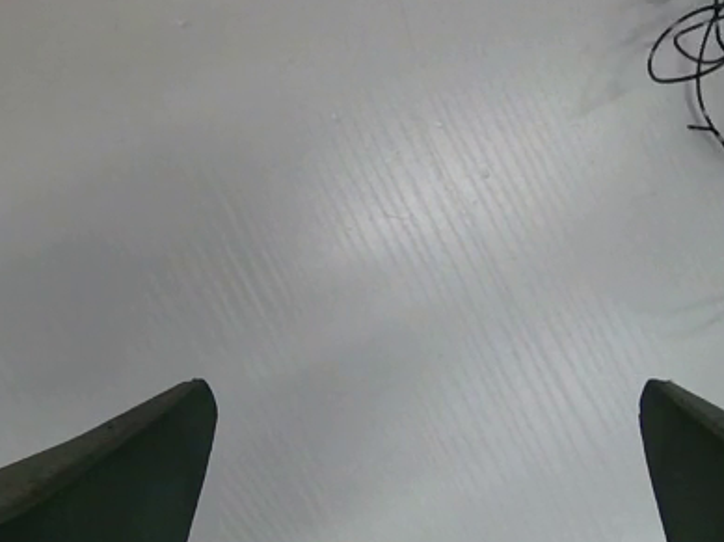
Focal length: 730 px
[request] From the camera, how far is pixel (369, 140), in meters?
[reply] 0.269 meters
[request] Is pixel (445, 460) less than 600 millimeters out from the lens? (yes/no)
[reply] Yes
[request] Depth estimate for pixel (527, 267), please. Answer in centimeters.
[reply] 27.8 centimeters
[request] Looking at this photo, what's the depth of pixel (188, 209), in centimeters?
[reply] 26.4 centimeters
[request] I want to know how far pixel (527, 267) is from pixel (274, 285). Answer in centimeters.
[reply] 9.7 centimeters
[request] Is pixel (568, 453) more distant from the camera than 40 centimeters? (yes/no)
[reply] No
